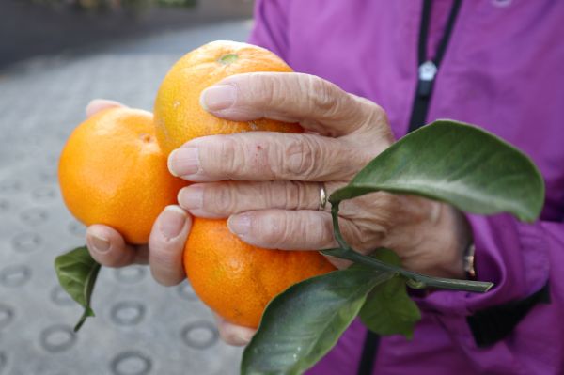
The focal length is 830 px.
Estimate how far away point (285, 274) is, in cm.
50.0
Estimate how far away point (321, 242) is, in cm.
49.7
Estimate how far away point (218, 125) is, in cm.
48.2
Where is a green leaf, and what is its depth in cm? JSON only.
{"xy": [455, 171], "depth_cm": 38.1}
